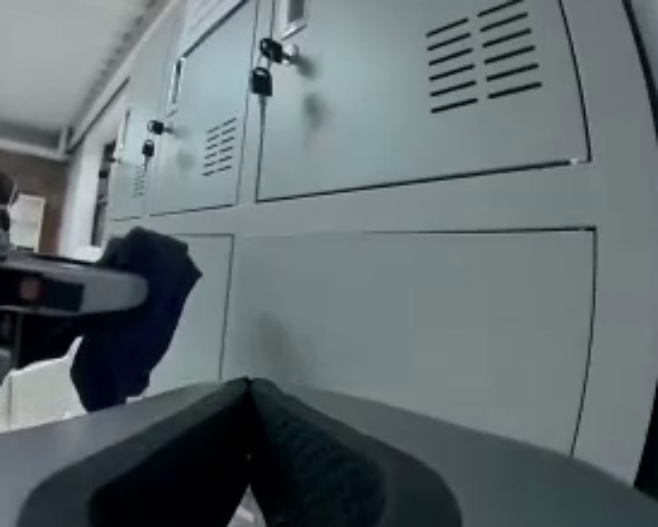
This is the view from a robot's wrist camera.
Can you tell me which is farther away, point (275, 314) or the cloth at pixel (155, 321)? point (275, 314)
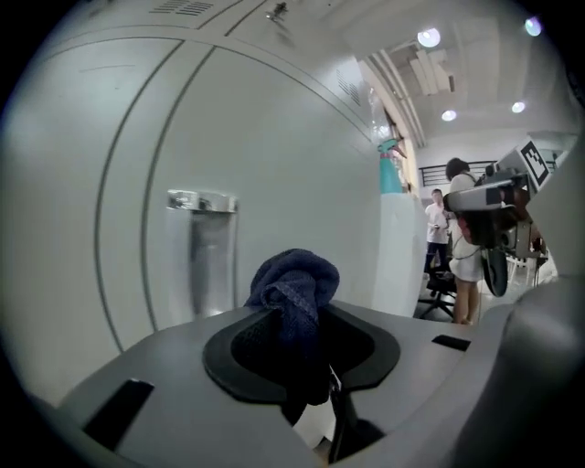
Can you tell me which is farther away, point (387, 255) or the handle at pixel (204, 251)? point (387, 255)
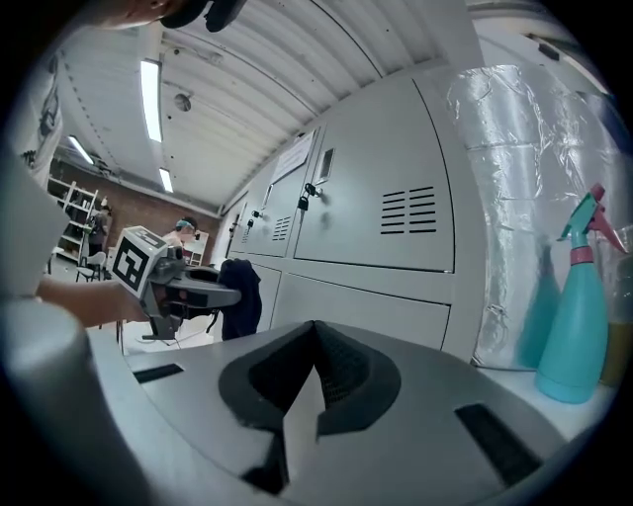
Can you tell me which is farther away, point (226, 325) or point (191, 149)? point (191, 149)
